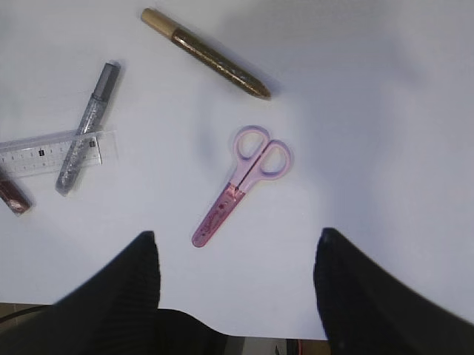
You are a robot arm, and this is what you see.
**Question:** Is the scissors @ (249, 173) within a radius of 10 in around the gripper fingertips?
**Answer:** Yes

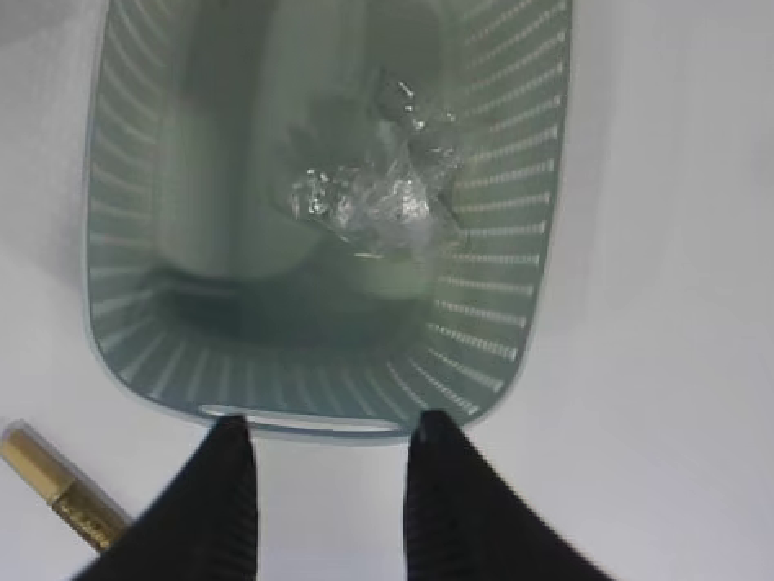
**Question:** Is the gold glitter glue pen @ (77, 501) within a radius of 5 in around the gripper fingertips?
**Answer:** No

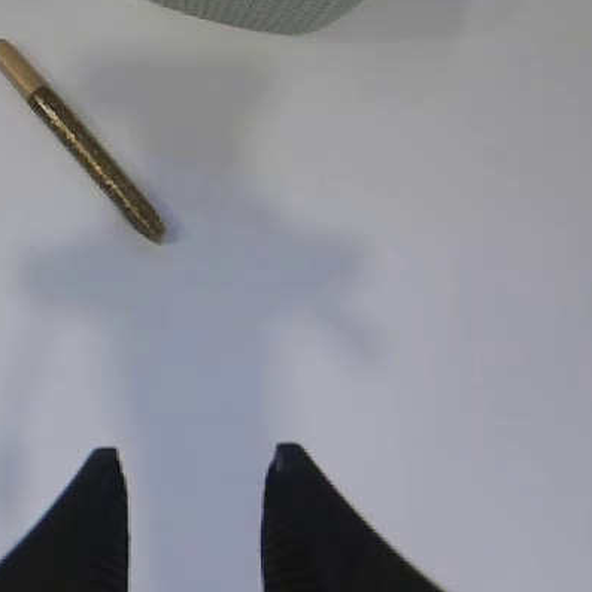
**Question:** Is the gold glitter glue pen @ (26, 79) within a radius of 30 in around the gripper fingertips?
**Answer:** Yes

